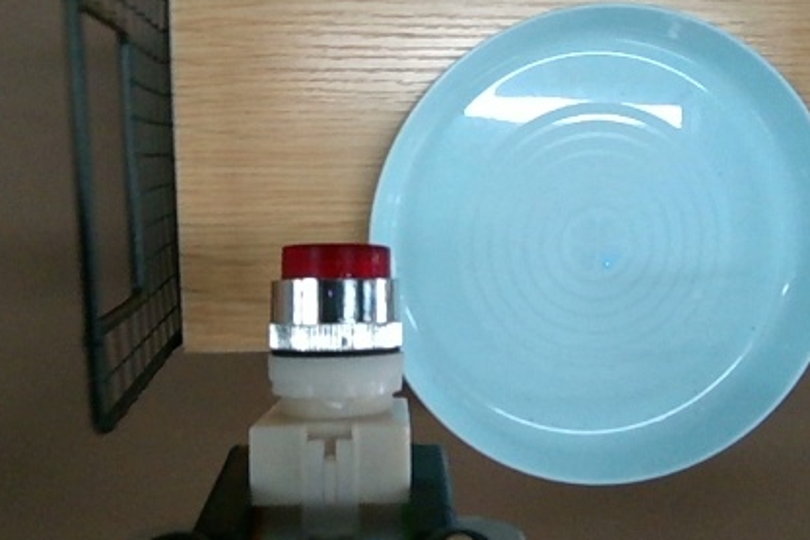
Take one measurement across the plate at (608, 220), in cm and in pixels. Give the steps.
Actual span ≈ 18.6 cm
Edges: (554, 11), (671, 473)
Apparent span = sqrt((671 - 554)^2 + (473 - 11)^2) = 477 px
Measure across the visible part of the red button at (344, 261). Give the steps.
Actual span ≈ 2.1 cm
Edges: (282, 261), (389, 261)
Apparent span = 389 - 282 = 107 px
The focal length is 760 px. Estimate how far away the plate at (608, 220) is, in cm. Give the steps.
Depth = focal length * actual span / apparent span = 760 * 18.6 / 477 = 29.6 cm
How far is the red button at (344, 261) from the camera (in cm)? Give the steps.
Depth = focal length * actual span / apparent span = 760 * 2.1 / 107 = 14.9 cm
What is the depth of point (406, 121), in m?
0.276
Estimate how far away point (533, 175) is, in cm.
29.9
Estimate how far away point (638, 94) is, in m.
0.297
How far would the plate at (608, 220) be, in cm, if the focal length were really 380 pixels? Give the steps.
Depth = focal length * actual span / apparent span = 380 * 18.6 / 477 = 14.8 cm
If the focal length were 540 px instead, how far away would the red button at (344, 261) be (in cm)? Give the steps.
Depth = focal length * actual span / apparent span = 540 * 2.1 / 107 = 10.6 cm
